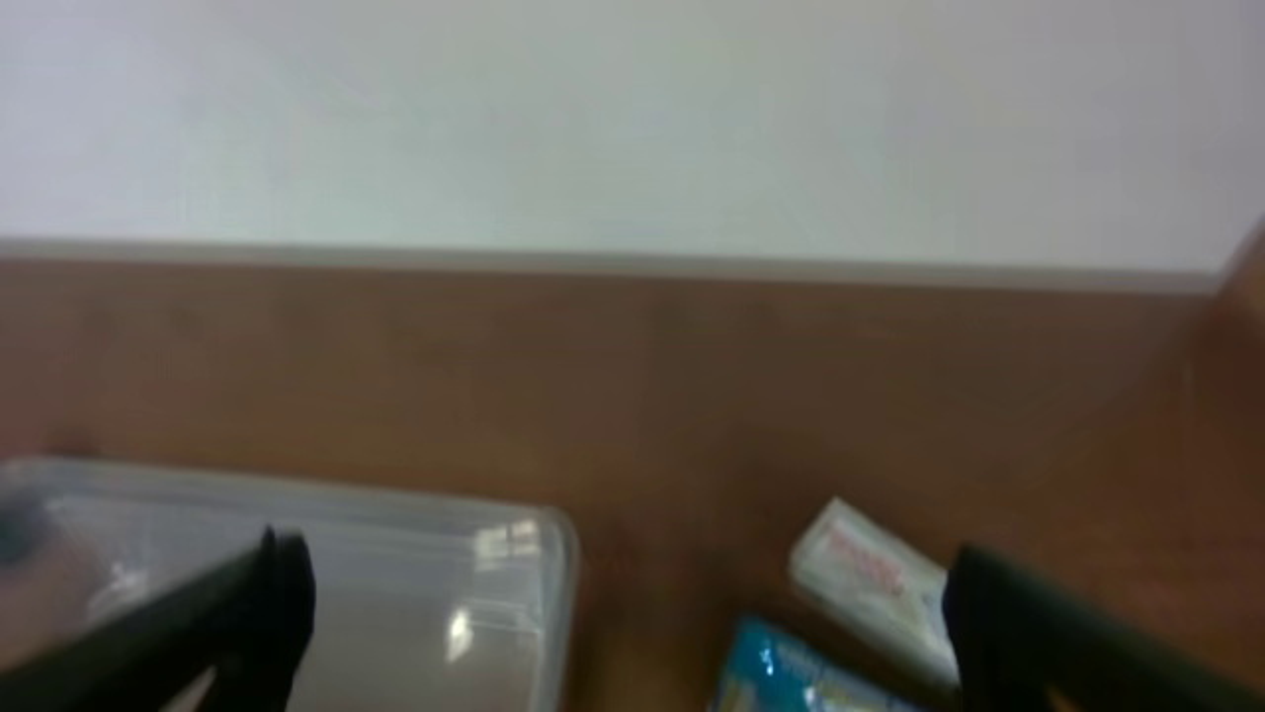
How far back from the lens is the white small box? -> Close to 36.2cm.
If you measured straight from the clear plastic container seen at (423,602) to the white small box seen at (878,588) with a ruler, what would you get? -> Straight line: 26.7cm.
